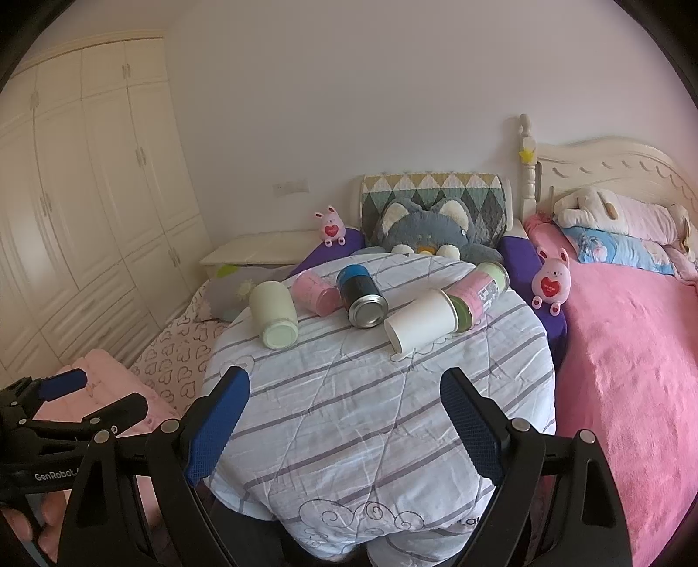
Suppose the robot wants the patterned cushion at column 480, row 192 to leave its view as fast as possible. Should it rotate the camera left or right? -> left
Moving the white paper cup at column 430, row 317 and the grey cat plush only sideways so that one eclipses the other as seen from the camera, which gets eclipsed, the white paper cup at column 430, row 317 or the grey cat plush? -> the grey cat plush
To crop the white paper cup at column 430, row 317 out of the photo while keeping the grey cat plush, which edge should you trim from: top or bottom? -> bottom
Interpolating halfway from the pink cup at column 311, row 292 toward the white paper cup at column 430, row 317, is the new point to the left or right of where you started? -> right
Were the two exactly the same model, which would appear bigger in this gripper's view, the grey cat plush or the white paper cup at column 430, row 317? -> the white paper cup
